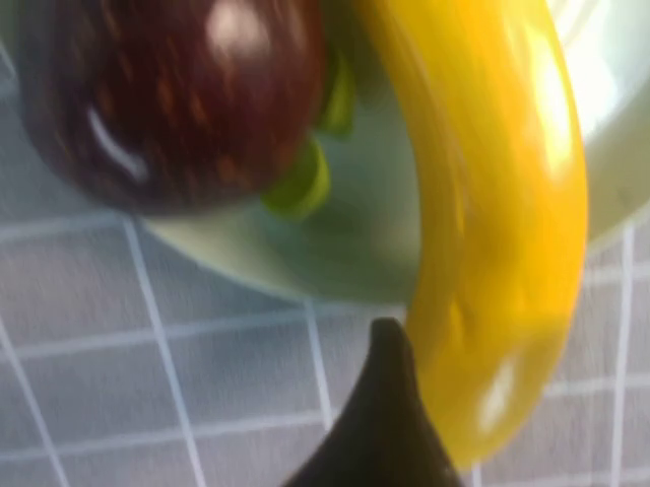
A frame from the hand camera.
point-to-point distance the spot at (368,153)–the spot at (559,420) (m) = 0.116
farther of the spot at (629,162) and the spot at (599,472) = spot at (599,472)
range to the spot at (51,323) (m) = 0.203
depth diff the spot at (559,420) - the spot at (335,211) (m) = 0.035
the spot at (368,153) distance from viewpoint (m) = 0.174
